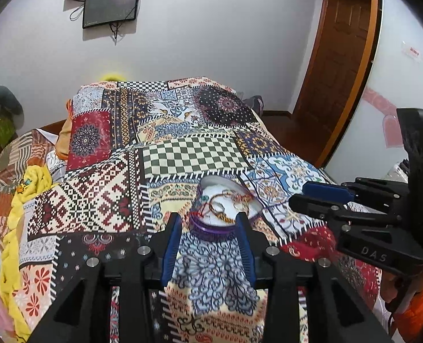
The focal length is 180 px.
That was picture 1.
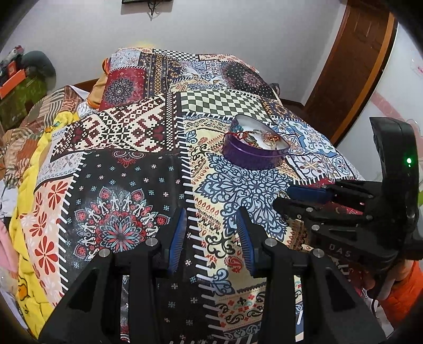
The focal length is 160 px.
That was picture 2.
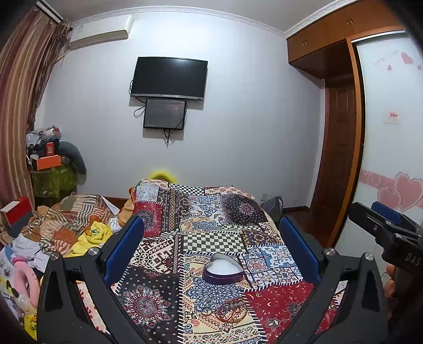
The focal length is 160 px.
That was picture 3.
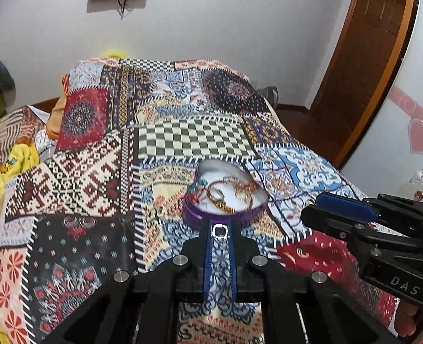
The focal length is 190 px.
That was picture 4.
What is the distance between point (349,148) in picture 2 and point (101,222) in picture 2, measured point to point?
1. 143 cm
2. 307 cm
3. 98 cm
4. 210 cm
1. 143 cm
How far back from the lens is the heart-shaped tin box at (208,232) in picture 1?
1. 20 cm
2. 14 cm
1. 20 cm
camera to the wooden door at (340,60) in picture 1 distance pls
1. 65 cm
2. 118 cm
2. 118 cm
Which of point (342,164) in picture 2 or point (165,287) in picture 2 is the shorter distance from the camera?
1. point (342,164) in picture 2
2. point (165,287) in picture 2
2. point (165,287) in picture 2
